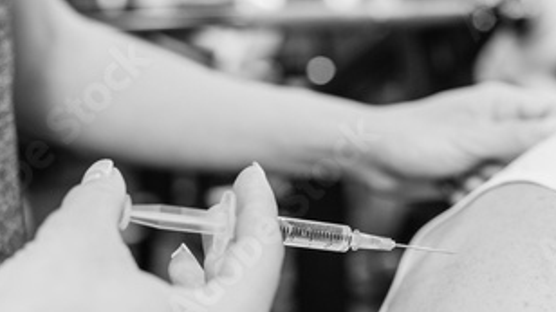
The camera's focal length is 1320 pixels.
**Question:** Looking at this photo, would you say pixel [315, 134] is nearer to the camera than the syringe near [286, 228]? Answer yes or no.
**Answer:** No.

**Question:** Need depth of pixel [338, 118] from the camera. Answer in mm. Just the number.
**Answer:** 679

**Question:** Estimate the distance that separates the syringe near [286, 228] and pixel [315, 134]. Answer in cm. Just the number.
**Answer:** 19

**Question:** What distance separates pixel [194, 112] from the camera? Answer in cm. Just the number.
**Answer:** 69

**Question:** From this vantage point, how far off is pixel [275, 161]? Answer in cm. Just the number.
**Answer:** 70

